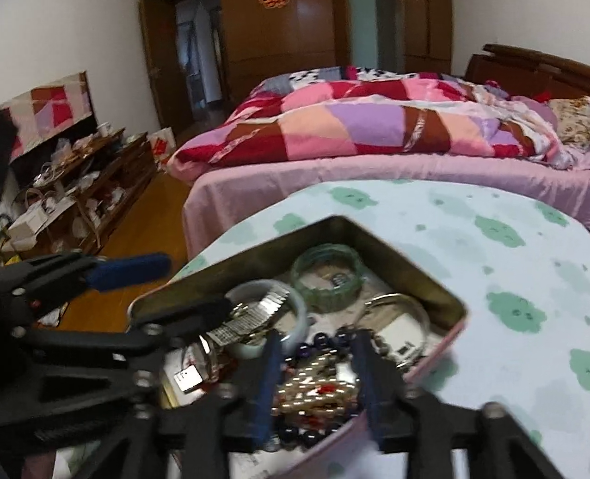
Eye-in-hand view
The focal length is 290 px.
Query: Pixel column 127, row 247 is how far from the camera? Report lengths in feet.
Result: The camera is 5 feet from pixel column 127, row 247.
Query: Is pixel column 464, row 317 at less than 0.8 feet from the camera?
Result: yes
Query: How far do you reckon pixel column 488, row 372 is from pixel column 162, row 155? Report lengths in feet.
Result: Around 10 feet, point to point.
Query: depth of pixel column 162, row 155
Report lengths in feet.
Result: That's 8 feet.
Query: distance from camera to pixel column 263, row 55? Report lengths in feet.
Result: It's 9 feet away.
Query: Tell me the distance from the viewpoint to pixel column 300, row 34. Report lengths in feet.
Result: Approximately 8 feet.
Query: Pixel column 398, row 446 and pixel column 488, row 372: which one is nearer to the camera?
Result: Pixel column 398, row 446, I think.
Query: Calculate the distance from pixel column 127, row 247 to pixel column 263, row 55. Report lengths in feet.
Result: Around 8 feet.
